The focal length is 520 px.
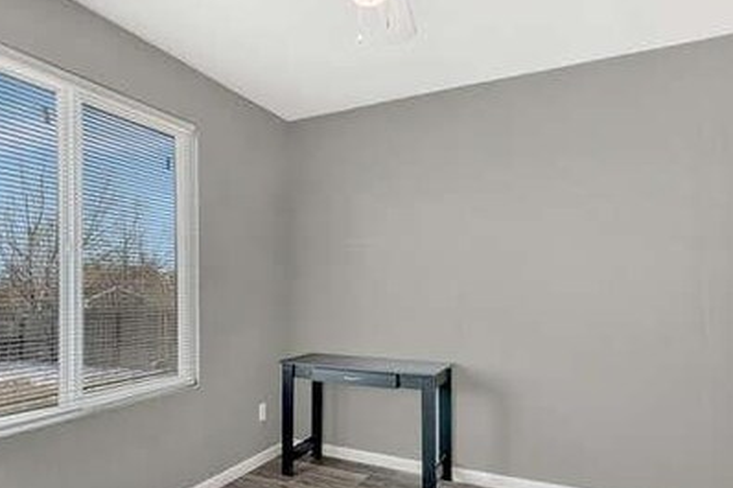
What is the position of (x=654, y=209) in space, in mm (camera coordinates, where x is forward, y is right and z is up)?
(3023, 1510, 172)

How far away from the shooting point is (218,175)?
3.19 m

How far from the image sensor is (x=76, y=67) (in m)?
2.25

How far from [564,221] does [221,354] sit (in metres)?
2.20

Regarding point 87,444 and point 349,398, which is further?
point 349,398

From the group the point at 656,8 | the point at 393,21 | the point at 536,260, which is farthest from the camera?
the point at 536,260

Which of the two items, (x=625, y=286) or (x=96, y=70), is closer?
(x=96, y=70)

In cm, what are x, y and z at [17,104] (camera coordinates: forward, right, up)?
(205, -148, 59)

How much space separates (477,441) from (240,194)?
85.9 inches

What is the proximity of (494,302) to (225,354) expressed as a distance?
1.71 m

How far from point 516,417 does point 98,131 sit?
283cm

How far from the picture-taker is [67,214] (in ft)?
7.25

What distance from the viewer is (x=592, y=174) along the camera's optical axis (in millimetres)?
3158

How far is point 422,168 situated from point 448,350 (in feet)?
3.96

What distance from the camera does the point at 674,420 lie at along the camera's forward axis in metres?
2.90

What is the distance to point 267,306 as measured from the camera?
3.61 metres

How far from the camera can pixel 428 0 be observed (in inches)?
95.5

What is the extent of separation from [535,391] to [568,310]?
51cm

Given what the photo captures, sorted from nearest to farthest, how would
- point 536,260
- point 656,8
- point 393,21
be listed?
point 393,21 < point 656,8 < point 536,260

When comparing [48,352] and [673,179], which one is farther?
[673,179]

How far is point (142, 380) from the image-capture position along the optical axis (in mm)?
2605

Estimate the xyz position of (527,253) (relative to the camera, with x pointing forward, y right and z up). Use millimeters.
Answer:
(3257, 937, -69)

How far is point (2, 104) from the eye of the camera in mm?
1989
